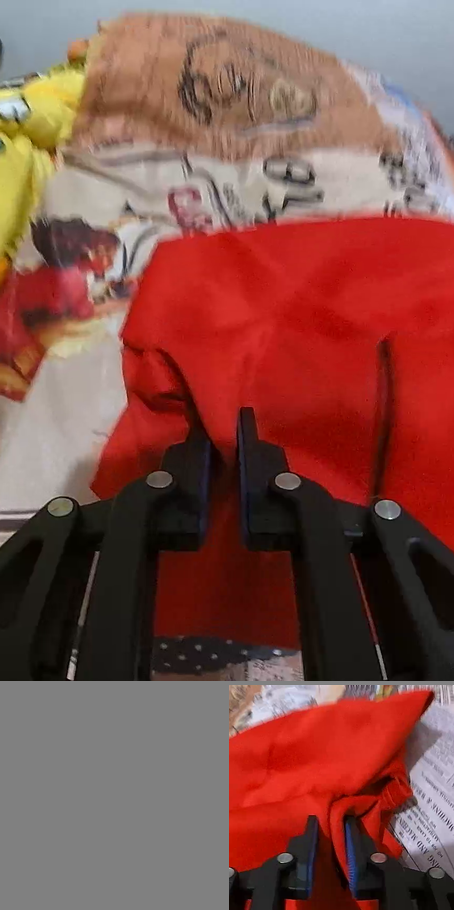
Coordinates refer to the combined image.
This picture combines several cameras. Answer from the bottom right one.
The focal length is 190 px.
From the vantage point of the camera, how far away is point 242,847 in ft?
0.424

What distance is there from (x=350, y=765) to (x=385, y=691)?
197 mm

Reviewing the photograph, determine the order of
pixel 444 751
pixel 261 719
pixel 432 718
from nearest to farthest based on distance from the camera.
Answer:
pixel 444 751, pixel 432 718, pixel 261 719

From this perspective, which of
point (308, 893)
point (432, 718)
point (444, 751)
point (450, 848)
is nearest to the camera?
point (308, 893)

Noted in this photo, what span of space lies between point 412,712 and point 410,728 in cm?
1.3

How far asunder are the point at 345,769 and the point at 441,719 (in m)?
0.144

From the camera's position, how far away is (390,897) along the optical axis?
58 mm

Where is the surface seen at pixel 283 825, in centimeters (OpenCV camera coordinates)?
(-3.9, 2.0, 12.4)

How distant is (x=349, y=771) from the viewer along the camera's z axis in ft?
0.447

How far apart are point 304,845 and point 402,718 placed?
0.111 meters

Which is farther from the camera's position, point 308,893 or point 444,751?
point 444,751

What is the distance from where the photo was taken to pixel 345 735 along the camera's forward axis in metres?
0.149

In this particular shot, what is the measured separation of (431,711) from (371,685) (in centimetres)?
12.9

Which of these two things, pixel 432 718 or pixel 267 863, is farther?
pixel 432 718

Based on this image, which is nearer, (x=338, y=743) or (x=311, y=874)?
(x=311, y=874)

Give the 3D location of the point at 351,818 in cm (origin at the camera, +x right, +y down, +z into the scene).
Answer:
(0.6, 1.2, 11.0)

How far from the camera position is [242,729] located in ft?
0.925

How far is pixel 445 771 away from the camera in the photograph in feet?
0.505

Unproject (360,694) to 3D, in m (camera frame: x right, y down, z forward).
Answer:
(0.034, -0.164, 0.272)

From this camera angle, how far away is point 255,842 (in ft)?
0.418

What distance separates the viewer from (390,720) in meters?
0.130

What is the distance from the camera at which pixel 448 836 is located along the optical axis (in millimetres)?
132

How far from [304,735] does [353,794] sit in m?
0.079
